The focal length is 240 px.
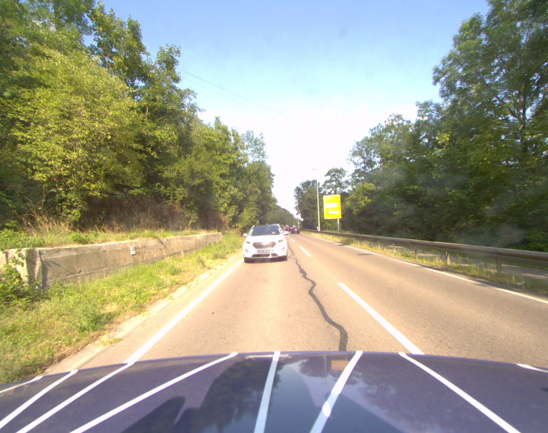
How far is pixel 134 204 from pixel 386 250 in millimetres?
14291

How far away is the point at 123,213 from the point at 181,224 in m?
5.21

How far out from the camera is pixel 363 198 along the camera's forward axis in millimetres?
26163

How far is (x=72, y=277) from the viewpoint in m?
5.68

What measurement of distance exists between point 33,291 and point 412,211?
19.6 meters

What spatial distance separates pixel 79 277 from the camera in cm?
583

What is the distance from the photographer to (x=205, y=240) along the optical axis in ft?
51.2

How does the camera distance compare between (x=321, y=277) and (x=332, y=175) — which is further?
(x=332, y=175)

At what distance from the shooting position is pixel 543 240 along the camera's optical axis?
316 inches

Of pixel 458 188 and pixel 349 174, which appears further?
pixel 349 174

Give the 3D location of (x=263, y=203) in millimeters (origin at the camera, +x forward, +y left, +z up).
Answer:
(41881, 1733, 2182)

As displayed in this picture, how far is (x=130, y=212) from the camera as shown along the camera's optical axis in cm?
1215

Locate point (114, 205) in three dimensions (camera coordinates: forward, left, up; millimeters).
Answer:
(11030, 7147, 451)

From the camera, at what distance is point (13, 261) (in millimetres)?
4491

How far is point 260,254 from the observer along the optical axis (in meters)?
9.79

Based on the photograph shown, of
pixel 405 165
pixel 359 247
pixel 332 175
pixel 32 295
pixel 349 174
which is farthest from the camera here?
pixel 332 175

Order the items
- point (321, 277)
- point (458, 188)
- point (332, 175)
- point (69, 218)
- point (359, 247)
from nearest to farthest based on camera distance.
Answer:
point (321, 277)
point (69, 218)
point (458, 188)
point (359, 247)
point (332, 175)

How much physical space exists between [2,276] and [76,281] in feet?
5.04

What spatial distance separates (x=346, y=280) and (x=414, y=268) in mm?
3256

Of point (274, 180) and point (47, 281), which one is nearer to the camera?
point (47, 281)

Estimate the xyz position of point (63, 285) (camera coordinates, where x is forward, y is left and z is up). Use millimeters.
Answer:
(5415, 4692, -1537)

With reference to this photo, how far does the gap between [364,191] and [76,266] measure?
25.8 meters

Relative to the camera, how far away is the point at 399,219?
17.1m
